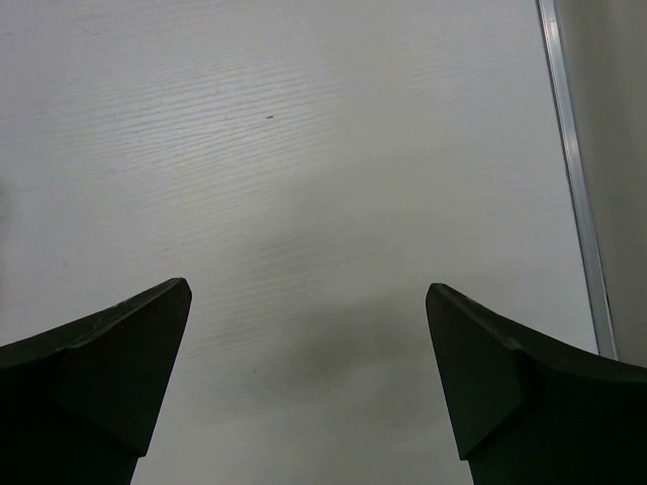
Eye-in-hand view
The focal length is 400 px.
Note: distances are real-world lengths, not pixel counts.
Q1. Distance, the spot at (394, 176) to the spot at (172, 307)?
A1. 18.2 centimeters

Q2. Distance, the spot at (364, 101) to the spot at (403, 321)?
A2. 15.3 centimeters

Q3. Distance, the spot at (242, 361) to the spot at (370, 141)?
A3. 17.4 centimeters

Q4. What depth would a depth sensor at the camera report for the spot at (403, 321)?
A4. 27.7 centimeters

